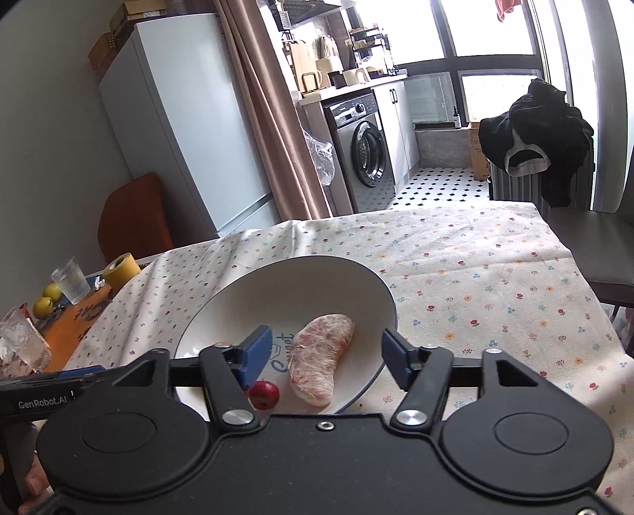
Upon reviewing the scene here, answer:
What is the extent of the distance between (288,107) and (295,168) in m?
0.275

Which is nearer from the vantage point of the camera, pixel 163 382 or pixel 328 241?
pixel 163 382

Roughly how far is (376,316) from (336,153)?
148.3cm

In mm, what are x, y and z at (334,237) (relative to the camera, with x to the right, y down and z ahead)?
(14, -35, 427)

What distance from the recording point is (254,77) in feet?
3.275

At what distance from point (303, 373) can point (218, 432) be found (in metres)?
0.169

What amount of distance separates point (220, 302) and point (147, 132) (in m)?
0.964

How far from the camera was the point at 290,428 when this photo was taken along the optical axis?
5.4cm

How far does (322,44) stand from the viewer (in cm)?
202.5

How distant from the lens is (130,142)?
99.6cm

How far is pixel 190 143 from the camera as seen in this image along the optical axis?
0.891m

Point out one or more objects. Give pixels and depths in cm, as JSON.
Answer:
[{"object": "peeled pomelo segment", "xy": [319, 363], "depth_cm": 22.2}, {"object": "white bowl", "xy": [353, 277], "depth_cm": 28.4}]

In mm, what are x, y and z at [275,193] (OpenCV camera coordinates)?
(-210, -287, 1226)

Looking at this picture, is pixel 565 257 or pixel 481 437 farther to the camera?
pixel 565 257

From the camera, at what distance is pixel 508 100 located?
6.246ft

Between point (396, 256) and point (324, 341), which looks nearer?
point (324, 341)

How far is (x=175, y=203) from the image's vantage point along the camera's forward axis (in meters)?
1.049

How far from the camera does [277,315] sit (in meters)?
0.306
